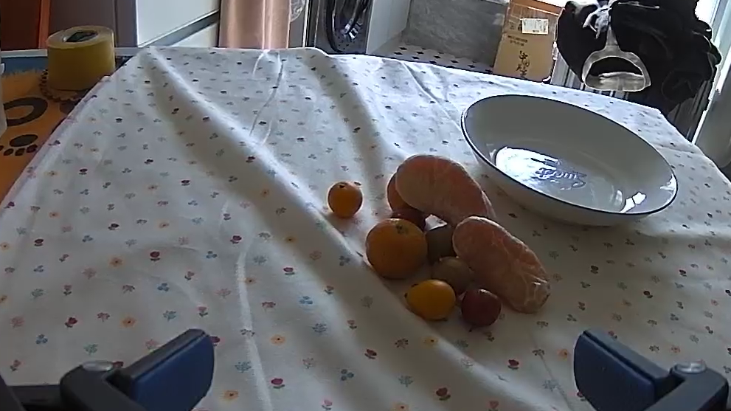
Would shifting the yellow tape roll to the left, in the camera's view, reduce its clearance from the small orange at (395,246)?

no

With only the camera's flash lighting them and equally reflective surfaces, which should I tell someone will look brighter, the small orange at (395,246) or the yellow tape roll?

the small orange

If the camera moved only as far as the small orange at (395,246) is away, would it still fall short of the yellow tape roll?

yes

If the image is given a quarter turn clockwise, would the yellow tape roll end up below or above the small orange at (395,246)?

above

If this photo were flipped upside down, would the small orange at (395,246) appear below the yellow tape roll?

no

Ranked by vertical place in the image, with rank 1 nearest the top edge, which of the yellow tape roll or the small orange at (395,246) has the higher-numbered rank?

the small orange

